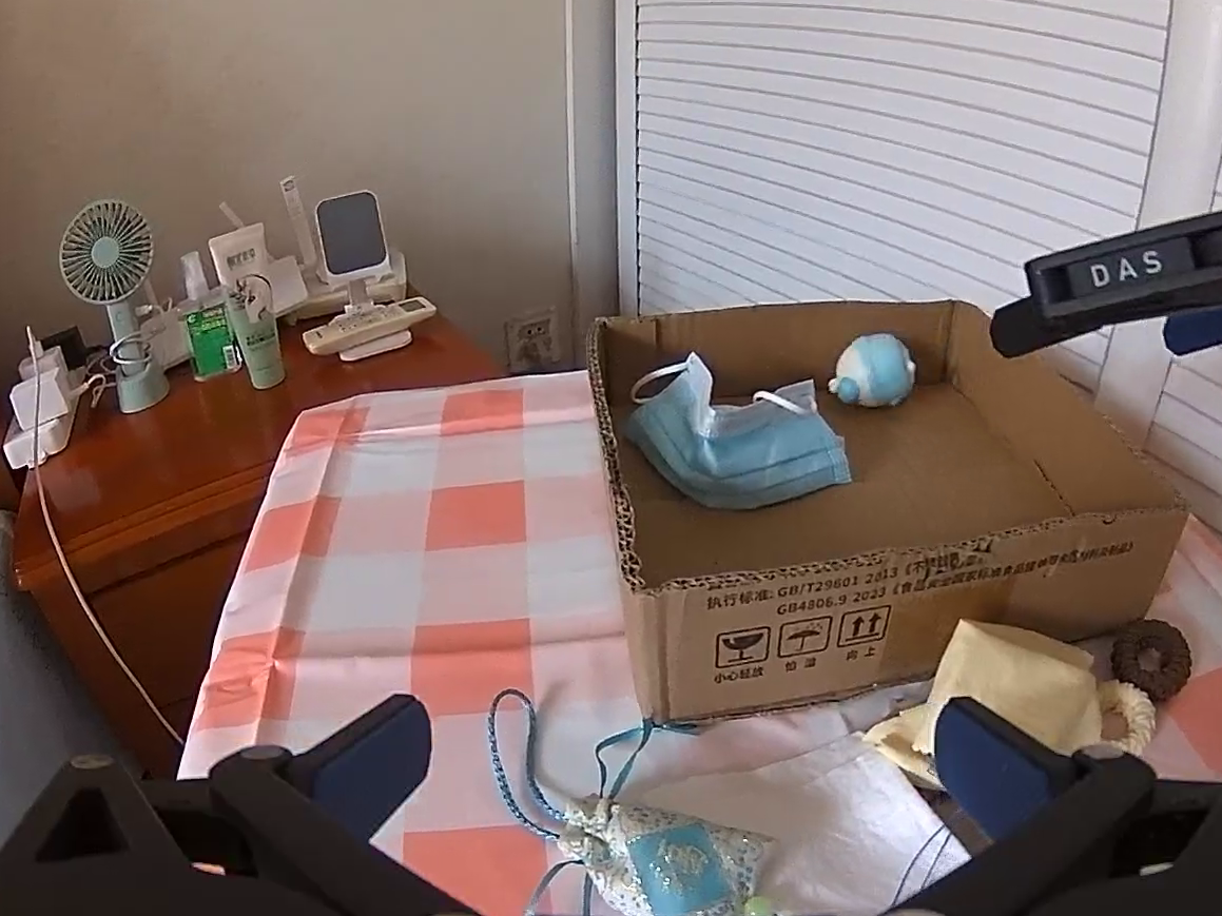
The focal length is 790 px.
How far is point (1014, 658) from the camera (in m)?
0.28
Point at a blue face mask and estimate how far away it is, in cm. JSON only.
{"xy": [771, 449], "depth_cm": 39.5}
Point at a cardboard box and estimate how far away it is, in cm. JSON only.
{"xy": [993, 501], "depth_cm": 41.0}
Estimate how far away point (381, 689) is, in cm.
32.5
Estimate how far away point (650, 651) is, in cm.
28.4
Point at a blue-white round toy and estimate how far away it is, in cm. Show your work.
Position in the image: (876, 368)
Opposite edges: (836, 369), (915, 369)
Size in pixels = 915 − 836 = 79 px
Physical size ≈ 5.1 cm
Distance from the camera = focal length × physical size / size in pixels = 790 × 5.1 / 79 = 51.0 cm
